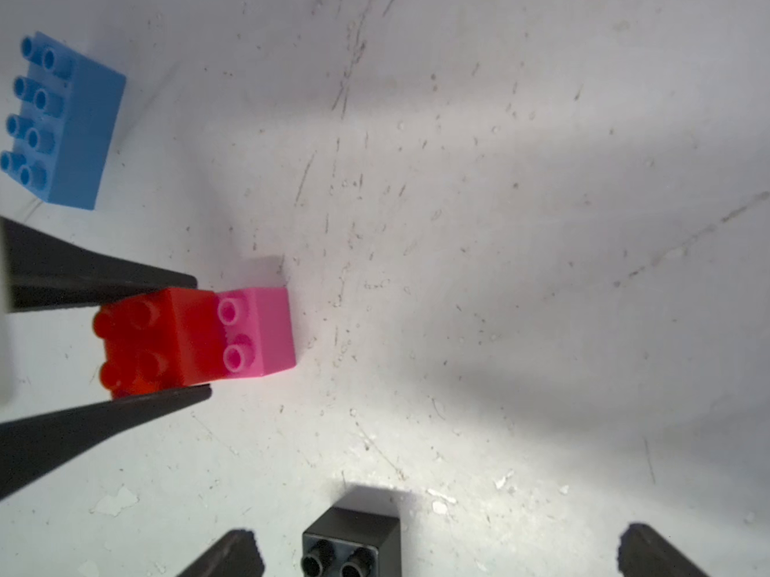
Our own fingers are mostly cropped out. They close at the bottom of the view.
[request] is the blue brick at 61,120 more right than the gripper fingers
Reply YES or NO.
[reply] NO
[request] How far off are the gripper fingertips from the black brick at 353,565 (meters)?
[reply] 0.053
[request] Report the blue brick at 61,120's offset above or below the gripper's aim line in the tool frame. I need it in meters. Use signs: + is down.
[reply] -0.087
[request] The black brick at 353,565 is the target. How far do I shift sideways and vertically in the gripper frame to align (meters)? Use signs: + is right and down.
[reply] [-0.028, 0.039]
